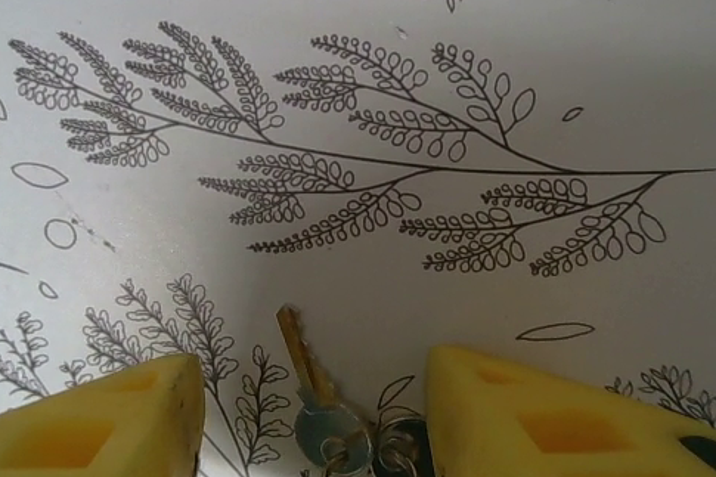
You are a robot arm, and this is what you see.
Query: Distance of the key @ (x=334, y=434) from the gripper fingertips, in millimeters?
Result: 13 mm.
